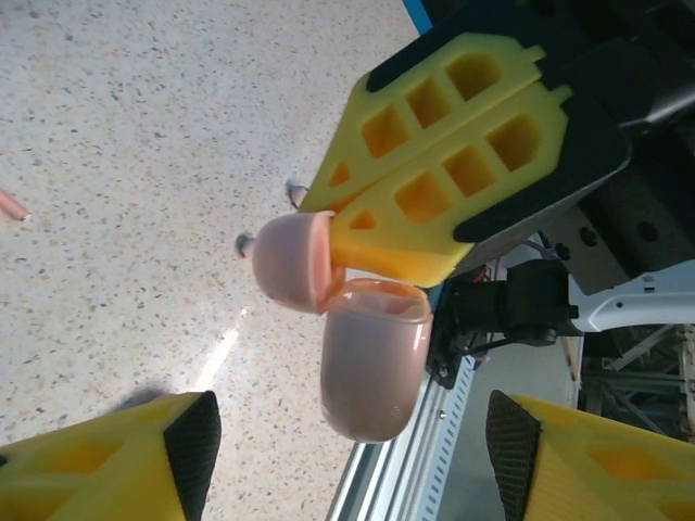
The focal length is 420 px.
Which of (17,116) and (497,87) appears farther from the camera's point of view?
(17,116)

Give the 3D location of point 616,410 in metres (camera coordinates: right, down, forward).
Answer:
(2.035, 1.143, 3.166)

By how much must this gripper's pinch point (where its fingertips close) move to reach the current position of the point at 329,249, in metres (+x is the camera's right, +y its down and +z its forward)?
(-0.005, -0.037, 0.004)

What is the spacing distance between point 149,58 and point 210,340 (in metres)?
0.191

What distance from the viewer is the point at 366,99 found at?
10.2cm

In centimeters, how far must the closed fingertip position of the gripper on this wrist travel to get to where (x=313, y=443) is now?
27.9

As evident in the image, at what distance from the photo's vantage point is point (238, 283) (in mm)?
309

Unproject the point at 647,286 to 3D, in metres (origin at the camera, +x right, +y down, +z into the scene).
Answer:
(0.273, 0.024, 0.380)

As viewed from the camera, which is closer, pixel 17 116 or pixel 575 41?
pixel 575 41

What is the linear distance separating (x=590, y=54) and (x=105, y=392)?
10.51 inches

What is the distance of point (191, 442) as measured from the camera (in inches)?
3.12

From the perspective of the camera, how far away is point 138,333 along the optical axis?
0.831 ft

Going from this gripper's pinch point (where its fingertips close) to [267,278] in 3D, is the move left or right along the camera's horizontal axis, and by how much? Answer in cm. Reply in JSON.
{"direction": "left", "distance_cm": 1.8}

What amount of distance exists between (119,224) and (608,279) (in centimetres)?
25.0

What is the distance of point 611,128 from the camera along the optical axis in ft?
0.283

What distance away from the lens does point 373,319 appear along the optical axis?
0.082m

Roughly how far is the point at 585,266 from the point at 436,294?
0.370 metres

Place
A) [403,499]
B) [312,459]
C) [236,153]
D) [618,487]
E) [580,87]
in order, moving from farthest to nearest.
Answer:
[403,499] > [312,459] > [236,153] > [580,87] > [618,487]

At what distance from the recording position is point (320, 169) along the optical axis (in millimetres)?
104

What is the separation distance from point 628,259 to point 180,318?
0.246 m

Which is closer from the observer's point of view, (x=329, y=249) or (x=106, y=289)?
(x=329, y=249)

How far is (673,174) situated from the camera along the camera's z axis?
104 millimetres

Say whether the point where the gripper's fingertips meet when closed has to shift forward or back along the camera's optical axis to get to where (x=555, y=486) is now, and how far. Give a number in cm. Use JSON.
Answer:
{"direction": "back", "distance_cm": 2.9}

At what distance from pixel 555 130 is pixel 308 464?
0.325m

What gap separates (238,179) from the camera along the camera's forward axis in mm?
317

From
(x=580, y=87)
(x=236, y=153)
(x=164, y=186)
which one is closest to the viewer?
(x=580, y=87)

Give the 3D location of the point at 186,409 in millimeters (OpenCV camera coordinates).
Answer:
(-30, 28, 79)
